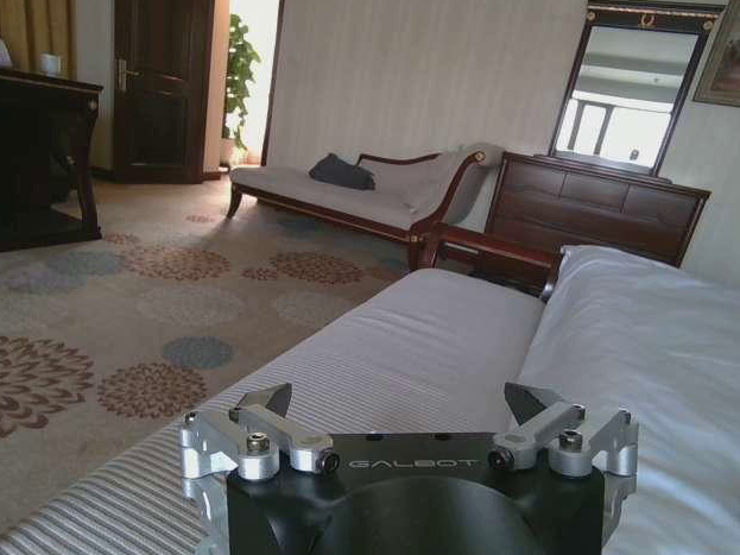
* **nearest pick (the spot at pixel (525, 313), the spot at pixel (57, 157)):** spot at pixel (525, 313)
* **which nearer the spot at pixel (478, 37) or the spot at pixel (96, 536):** spot at pixel (96, 536)
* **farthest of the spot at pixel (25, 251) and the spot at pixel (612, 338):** spot at pixel (25, 251)
